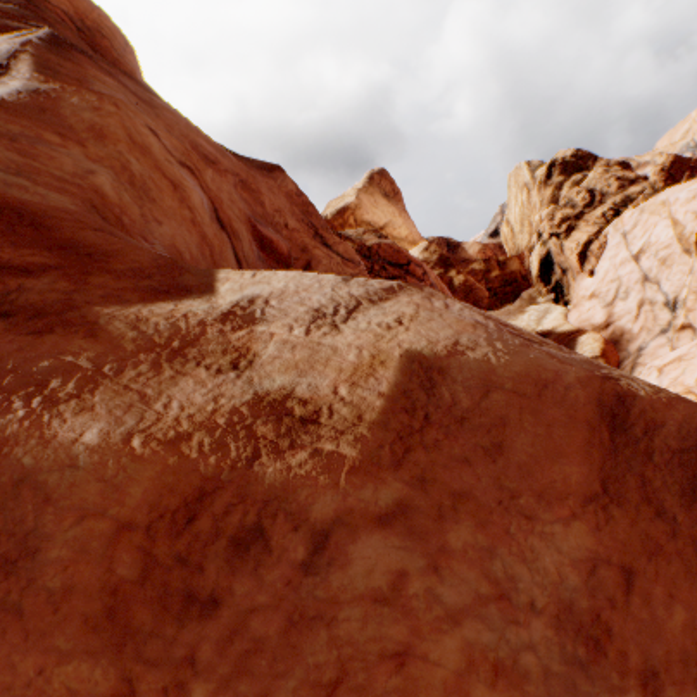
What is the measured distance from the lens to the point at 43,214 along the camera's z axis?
3.55 metres

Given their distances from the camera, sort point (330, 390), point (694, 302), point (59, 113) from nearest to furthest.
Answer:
1. point (330, 390)
2. point (59, 113)
3. point (694, 302)

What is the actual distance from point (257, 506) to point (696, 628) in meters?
1.99

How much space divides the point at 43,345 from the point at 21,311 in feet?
0.95

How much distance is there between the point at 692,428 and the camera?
106 inches

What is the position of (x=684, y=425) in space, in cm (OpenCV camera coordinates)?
(163, 38, 269)

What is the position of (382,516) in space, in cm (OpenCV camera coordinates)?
(13, 64, 202)

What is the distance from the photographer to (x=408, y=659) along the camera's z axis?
69.3 inches

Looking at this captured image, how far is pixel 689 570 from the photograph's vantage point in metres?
2.40

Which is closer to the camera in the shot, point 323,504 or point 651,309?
point 323,504

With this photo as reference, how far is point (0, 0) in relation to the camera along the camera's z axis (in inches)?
435

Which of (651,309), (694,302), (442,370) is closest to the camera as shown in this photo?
(442,370)

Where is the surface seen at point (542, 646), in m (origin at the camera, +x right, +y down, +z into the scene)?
(0.70, 1.08, 1.89)

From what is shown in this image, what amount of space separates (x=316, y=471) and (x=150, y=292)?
5.17ft

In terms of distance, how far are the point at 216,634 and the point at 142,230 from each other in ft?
13.5

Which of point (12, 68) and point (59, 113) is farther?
point (12, 68)

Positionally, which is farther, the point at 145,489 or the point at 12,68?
the point at 12,68

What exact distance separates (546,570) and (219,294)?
7.32 ft

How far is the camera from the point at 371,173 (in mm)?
64400

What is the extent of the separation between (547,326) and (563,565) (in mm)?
46624

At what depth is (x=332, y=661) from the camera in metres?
1.73

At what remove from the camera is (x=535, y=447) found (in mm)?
2422

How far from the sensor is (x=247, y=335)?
2736 mm
